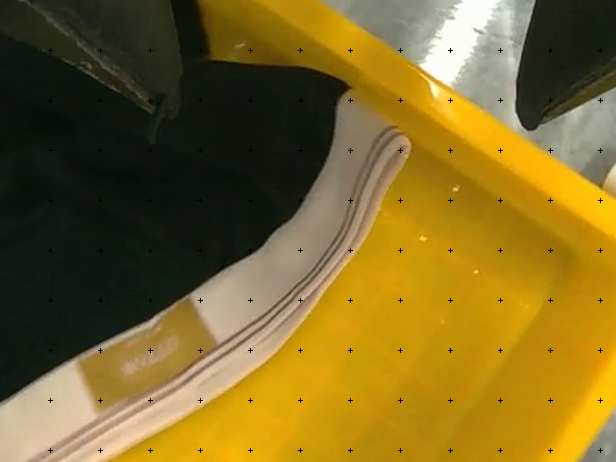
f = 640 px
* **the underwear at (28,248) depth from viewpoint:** 267mm
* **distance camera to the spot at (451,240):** 273mm
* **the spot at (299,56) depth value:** 234mm
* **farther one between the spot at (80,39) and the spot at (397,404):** the spot at (397,404)
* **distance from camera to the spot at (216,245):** 263mm
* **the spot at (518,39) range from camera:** 264mm
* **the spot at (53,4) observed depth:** 82mm
